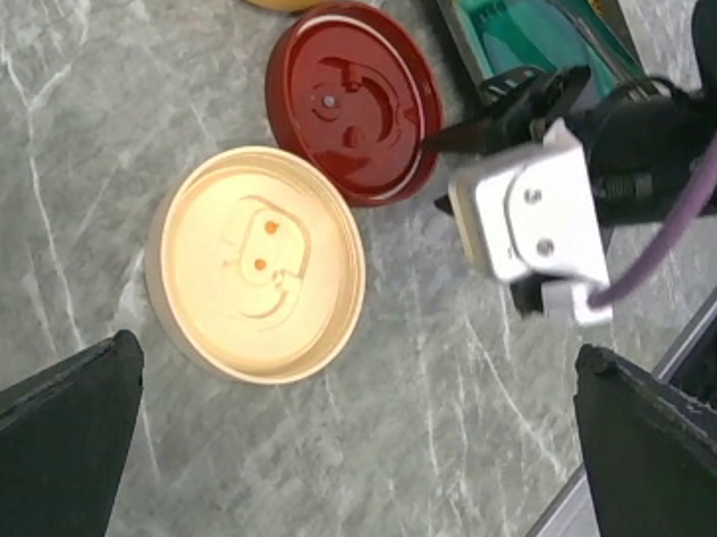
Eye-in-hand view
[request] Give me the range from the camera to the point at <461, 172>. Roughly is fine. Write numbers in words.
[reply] Twenty-nine centimetres.
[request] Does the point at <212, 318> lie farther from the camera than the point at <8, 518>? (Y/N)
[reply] Y.
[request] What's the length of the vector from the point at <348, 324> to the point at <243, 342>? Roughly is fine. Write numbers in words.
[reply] Six centimetres.
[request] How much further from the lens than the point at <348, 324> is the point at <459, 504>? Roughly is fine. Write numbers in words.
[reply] Six centimetres.
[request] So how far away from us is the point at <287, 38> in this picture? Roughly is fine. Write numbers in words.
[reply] Forty-one centimetres.
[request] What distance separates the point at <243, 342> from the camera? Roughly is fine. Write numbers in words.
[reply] Thirty-eight centimetres.
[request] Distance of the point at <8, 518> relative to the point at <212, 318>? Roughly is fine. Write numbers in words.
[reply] Twenty-seven centimetres.
